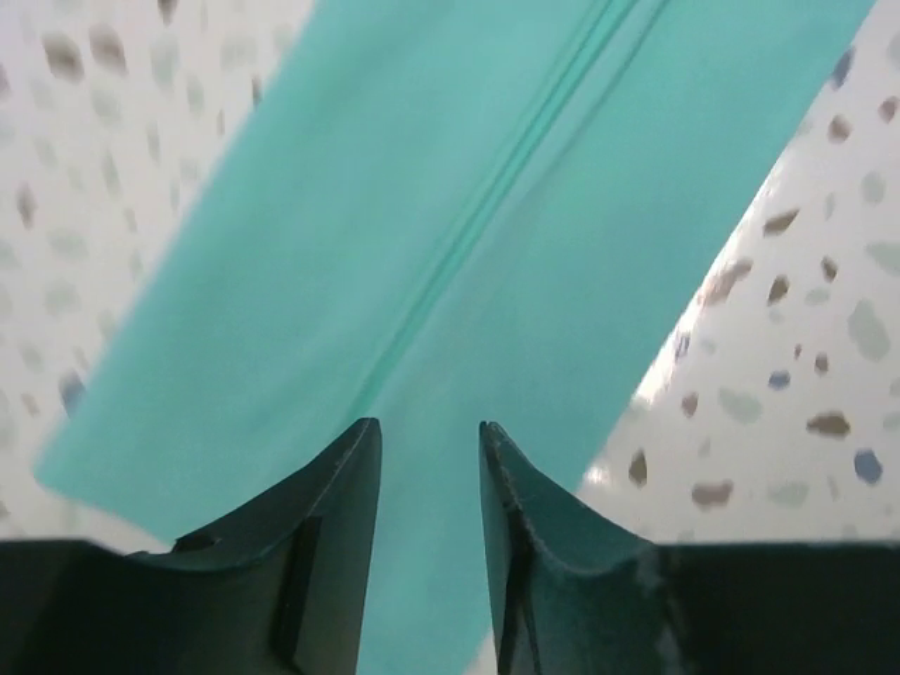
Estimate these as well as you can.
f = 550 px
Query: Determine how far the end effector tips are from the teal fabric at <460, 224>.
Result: approx 5.3 inches
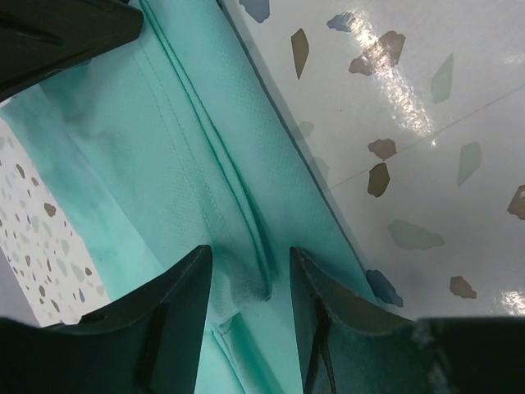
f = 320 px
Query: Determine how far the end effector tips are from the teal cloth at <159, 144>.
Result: approx 2.8 inches
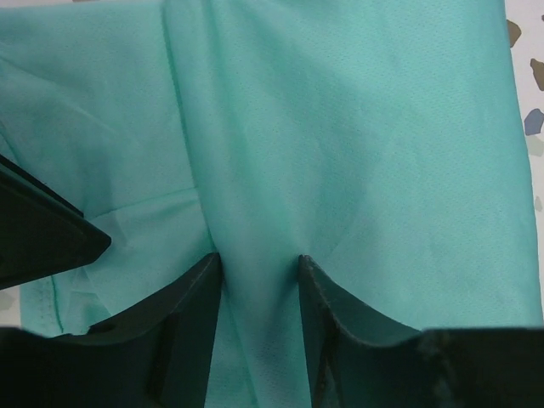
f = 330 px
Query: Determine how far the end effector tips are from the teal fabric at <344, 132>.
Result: approx 2.7 inches
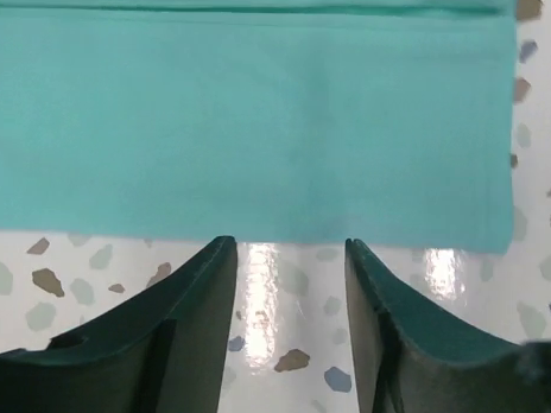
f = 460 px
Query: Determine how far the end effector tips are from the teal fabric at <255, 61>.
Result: approx 4.7 inches
